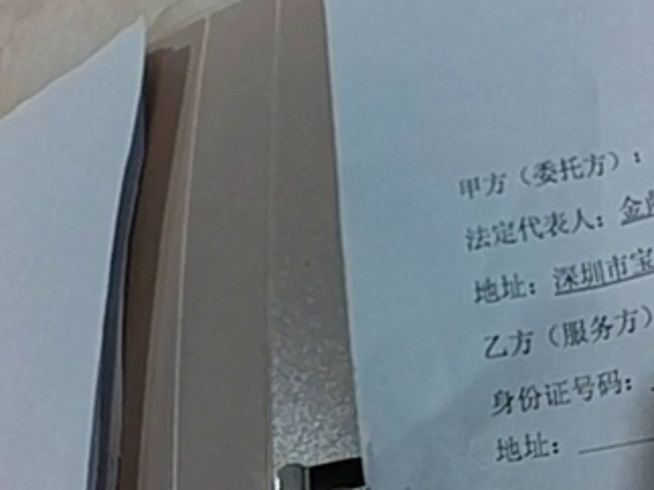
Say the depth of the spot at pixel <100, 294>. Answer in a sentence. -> In this image, the depth of the spot at pixel <100, 294> is roughly 162 mm.
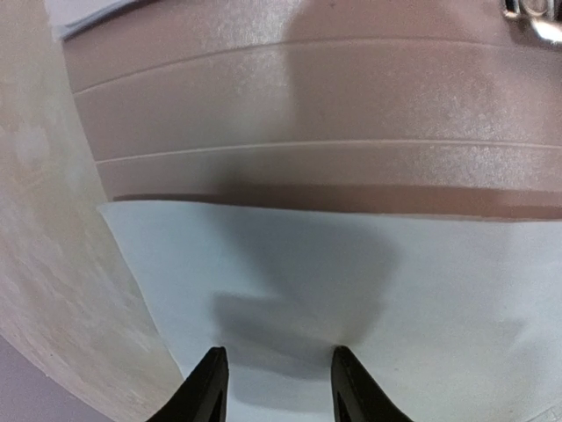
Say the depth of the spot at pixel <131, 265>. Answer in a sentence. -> In this image, the depth of the spot at pixel <131, 265> is roughly 91 mm.
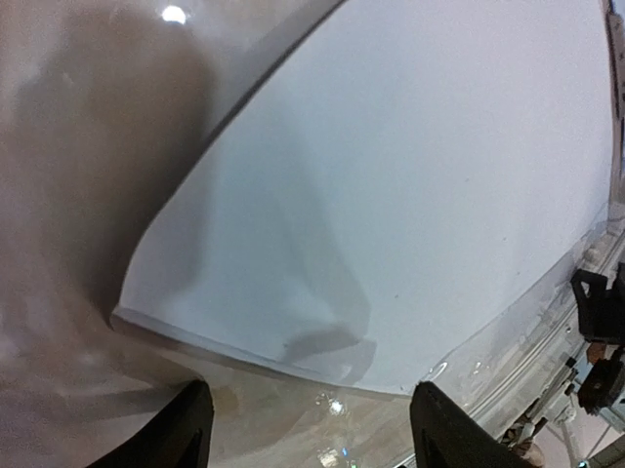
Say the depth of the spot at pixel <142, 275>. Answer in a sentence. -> In this image, the depth of the spot at pixel <142, 275> is roughly 70 mm.
